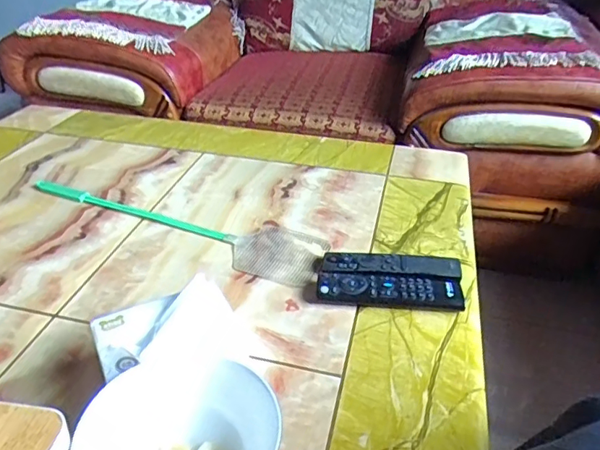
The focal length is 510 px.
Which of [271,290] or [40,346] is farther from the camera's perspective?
[271,290]

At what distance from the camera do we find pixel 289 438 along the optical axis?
0.43 meters

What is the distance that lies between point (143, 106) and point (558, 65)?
1.01 meters

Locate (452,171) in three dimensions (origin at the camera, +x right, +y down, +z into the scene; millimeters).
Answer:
(262, -92, 867)

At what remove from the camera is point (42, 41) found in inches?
51.97

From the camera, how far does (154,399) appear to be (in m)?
0.41

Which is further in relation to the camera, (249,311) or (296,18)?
(296,18)

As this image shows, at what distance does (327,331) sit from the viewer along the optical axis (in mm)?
531

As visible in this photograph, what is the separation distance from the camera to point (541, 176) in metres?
1.23

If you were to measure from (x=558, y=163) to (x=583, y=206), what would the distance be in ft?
0.40

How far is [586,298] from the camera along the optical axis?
48.39 inches

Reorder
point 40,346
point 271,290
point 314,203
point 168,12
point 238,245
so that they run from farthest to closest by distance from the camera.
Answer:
point 168,12 → point 314,203 → point 238,245 → point 271,290 → point 40,346

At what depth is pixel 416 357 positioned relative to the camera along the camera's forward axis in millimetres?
506

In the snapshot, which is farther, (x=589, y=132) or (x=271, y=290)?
(x=589, y=132)

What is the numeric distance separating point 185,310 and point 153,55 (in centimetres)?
98.4

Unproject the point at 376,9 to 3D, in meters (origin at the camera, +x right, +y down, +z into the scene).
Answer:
(0.245, -0.685, 1.613)

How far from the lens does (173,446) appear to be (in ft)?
1.31

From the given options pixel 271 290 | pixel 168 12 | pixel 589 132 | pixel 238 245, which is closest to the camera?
pixel 271 290

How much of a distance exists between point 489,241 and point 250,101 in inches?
28.28

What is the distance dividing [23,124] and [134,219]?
47.1cm

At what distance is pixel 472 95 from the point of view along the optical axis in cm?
114.1

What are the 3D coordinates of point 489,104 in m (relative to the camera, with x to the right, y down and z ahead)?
(0.425, -0.271, 1.139)

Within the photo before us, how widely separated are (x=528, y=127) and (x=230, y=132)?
682 millimetres
